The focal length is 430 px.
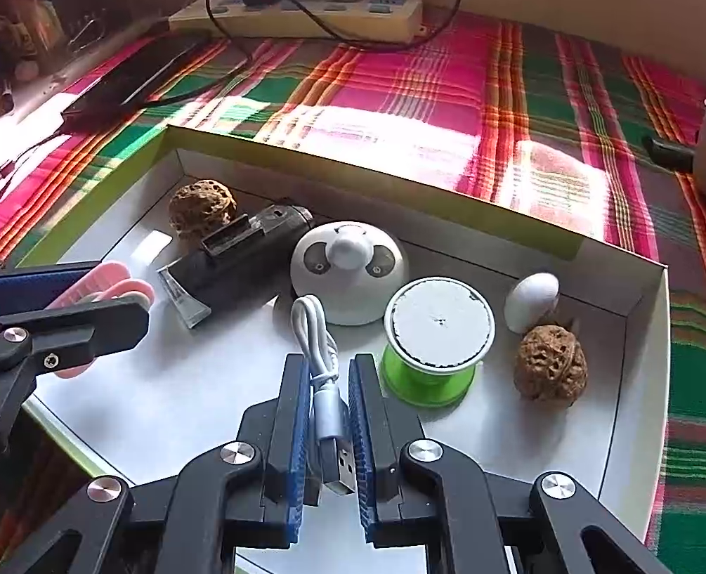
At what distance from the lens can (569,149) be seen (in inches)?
9.26

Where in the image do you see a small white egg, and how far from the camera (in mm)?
[532, 303], 143 mm

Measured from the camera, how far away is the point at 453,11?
371 mm

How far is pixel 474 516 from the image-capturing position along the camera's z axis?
0.210 feet

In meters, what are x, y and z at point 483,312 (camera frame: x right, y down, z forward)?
(0.041, 0.008, 0.130)

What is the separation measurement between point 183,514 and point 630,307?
0.574 feet

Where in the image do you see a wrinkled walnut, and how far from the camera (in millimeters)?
[549, 364], 128 millimeters

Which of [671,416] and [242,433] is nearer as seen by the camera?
[242,433]

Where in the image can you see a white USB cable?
(319, 350)

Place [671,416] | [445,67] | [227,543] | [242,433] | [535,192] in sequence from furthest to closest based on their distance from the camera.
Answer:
1. [445,67]
2. [535,192]
3. [671,416]
4. [242,433]
5. [227,543]

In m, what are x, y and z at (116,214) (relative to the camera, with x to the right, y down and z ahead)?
(-0.116, -0.035, 0.189)

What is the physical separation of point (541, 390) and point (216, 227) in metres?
0.144

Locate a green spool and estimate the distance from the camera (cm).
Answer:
[435,343], 12.5 cm

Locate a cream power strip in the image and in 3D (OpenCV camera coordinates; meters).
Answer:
(298, 17), at (-0.046, -0.242, 0.332)

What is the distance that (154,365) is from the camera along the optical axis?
0.515 feet

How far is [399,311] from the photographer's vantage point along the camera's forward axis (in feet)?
0.434

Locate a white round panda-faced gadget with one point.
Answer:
(349, 273)

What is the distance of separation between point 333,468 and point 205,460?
0.126 ft

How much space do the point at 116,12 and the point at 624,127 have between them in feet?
1.934

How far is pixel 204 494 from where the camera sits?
0.221ft

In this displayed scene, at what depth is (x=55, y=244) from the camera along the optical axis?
0.159m

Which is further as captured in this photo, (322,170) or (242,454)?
(322,170)

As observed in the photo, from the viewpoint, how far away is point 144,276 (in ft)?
0.601
